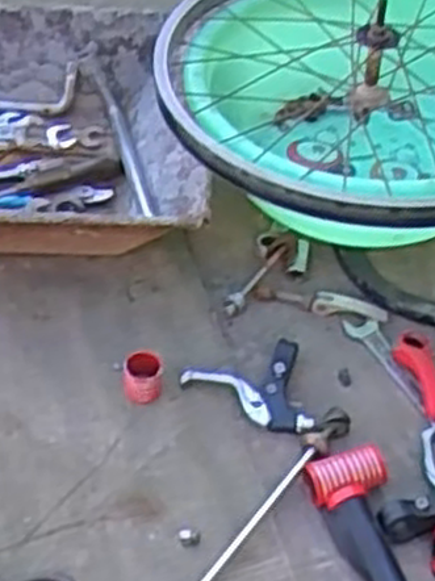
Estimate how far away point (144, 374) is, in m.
0.825
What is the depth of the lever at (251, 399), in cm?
83.3
